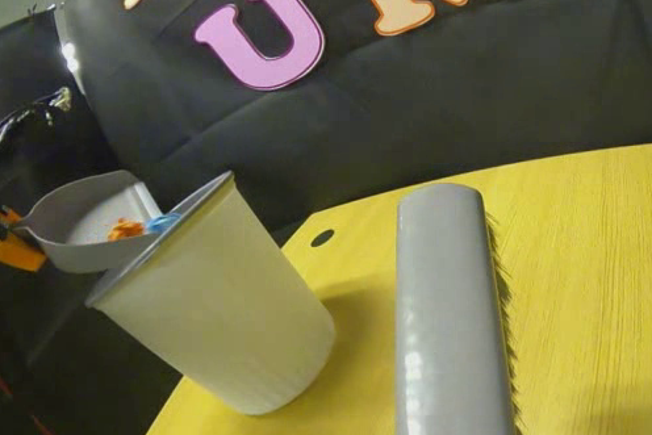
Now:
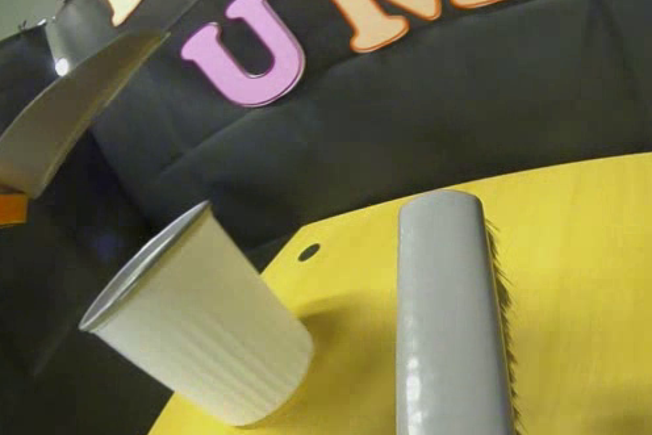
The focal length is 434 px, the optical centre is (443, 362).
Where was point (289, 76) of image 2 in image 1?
[308, 59]
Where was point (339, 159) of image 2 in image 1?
[356, 144]
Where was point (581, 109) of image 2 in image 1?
[605, 99]
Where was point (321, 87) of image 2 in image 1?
[341, 70]
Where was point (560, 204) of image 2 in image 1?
[588, 190]
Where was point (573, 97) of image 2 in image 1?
[598, 87]
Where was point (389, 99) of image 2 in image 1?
[411, 83]
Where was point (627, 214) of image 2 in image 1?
out of view
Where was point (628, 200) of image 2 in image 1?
out of view
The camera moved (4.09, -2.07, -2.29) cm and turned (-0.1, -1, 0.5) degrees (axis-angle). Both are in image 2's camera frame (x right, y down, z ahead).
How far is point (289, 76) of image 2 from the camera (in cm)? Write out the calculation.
Same point in image 1: (308, 59)
Lens distortion: too large to triangulate
Depth ≈ 54.1 cm
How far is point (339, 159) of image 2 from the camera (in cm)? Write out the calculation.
Same point in image 1: (356, 144)
Lens distortion: too large to triangulate
Depth ≈ 69.3 cm
